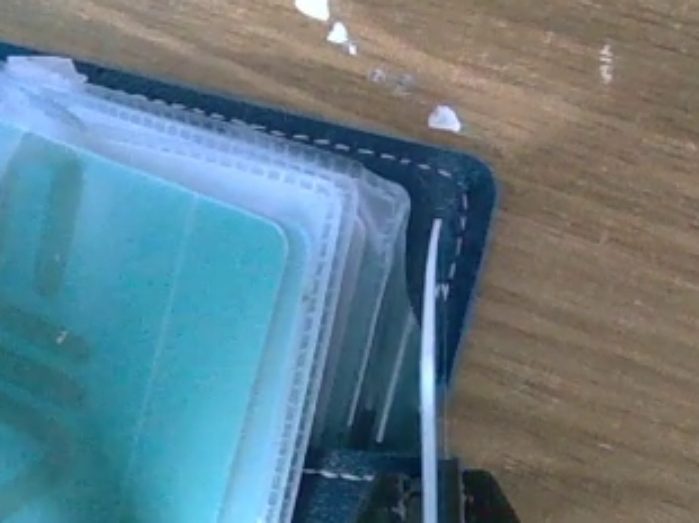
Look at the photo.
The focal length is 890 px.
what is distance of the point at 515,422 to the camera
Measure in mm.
roughly 111 mm
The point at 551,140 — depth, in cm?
roughly 10.6 cm
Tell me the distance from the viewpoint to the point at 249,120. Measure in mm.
roughly 119 mm
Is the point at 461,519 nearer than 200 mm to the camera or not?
yes
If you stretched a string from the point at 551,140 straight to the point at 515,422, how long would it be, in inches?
roughly 1.4 in
